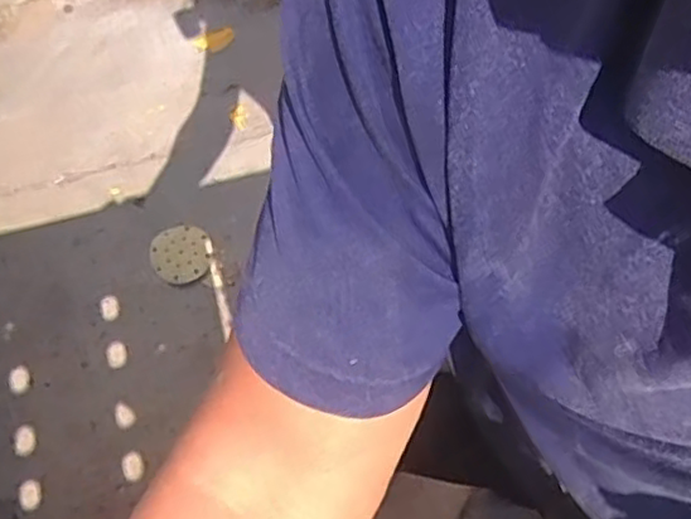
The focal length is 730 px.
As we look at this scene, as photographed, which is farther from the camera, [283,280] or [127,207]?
[127,207]

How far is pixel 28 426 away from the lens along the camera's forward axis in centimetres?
144.4

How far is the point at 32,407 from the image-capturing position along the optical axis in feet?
4.810

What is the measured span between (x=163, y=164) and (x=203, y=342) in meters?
0.437

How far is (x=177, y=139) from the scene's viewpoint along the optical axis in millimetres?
1690

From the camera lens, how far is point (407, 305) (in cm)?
26.3

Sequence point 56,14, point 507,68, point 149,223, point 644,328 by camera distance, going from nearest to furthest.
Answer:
point 507,68 → point 644,328 → point 149,223 → point 56,14

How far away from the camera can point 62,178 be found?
164.7cm

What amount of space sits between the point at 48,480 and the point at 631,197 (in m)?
1.444

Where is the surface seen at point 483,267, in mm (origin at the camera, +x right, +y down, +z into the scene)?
(46, 3, 245)

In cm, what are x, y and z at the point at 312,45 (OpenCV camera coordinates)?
(-1.1, -7.0, 23.8)

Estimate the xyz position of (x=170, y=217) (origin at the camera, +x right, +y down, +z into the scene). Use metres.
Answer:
(-0.382, -0.092, 1.600)

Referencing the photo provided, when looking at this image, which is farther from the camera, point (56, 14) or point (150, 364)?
point (56, 14)

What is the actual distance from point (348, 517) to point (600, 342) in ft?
0.468

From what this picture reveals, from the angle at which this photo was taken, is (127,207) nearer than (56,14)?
Yes

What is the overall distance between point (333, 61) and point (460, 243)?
72 millimetres

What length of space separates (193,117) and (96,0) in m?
0.453

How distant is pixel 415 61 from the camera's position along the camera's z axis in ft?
0.673

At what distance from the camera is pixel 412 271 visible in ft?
0.841

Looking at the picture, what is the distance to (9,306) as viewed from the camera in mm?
1512

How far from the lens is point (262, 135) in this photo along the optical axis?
5.543ft

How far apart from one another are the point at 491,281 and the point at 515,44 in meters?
0.083

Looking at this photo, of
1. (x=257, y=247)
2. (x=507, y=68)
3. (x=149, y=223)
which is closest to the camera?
(x=507, y=68)
